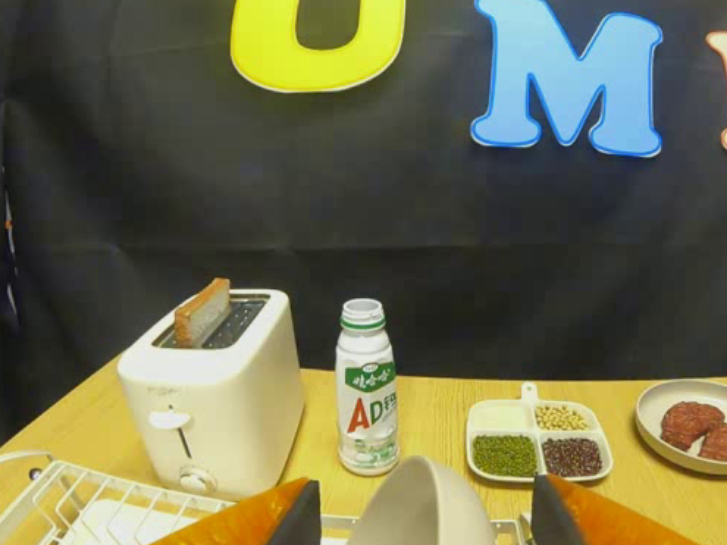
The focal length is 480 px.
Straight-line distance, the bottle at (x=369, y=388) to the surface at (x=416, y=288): 39 cm.
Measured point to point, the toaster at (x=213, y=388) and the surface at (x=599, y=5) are 85 cm apart.
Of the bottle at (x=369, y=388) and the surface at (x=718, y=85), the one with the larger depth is the surface at (x=718, y=85).
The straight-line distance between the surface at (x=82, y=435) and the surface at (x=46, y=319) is 40 cm.
